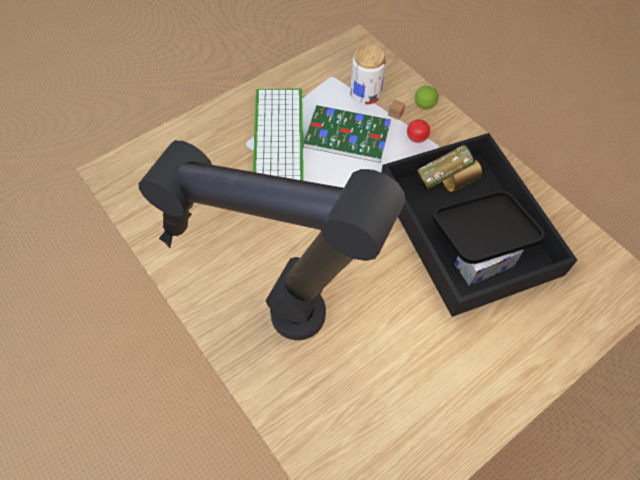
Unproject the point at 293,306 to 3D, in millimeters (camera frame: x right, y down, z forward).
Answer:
(-52, 130, 1151)

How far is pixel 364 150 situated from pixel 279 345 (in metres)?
0.57

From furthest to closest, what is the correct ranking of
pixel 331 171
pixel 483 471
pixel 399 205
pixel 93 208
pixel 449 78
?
pixel 449 78, pixel 93 208, pixel 483 471, pixel 331 171, pixel 399 205

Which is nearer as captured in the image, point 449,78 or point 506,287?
point 506,287

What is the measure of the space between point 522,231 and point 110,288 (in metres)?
1.42

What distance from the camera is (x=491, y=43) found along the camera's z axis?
276.3 centimetres

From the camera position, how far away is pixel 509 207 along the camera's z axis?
1.40 meters

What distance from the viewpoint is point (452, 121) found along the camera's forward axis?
162.7cm

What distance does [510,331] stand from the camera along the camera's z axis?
4.285 feet

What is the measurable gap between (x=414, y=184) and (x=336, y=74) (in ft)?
1.45

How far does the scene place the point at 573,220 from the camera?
1462mm

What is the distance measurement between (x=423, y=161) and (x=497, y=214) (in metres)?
0.23

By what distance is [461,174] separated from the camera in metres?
1.45

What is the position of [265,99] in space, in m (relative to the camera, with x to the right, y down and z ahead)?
(-0.152, -0.392, 1.640)

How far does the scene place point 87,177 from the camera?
4.948ft

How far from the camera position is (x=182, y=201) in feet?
3.35

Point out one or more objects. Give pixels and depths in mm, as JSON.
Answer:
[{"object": "book", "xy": [347, 133], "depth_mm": 1577}, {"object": "can", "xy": [445, 167], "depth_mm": 1394}]
